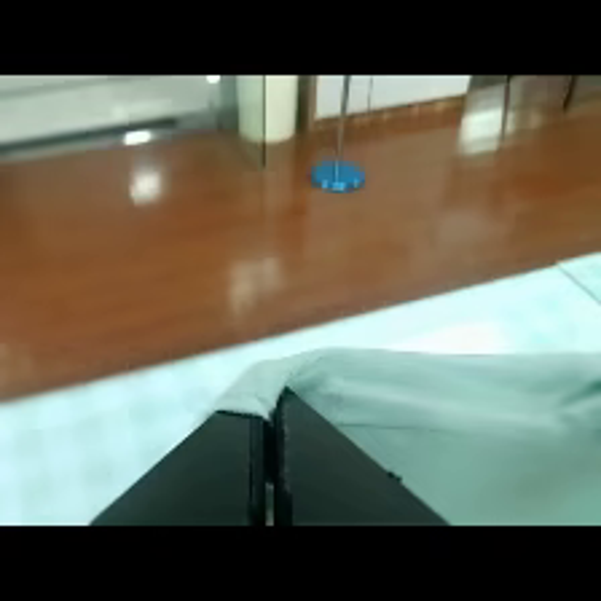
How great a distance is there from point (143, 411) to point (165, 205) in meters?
0.499

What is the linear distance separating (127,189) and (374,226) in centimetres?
49.3

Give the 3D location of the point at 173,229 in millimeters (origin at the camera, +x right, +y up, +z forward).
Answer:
(-197, 151, 1189)

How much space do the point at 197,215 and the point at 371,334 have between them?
16.82 inches

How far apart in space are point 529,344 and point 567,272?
20.8cm

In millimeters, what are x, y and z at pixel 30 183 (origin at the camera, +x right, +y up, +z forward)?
(-498, 255, 1289)

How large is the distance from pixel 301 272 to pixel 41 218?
502 millimetres

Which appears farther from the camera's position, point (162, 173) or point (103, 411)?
point (162, 173)

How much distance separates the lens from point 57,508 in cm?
76.7

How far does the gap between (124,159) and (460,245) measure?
2.340ft

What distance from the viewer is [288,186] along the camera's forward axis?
1.311m

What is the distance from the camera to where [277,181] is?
1322 millimetres

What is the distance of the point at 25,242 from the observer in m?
1.144

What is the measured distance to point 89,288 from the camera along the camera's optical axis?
1.059 m

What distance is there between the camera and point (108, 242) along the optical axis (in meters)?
1.152

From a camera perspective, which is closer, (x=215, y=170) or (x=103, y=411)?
(x=103, y=411)

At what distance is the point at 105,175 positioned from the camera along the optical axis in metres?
1.318

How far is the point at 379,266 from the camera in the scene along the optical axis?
3.710ft

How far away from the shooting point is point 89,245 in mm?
1145

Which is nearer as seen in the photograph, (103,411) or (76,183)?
(103,411)

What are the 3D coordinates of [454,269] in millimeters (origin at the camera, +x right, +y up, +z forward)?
(307, 73, 1135)
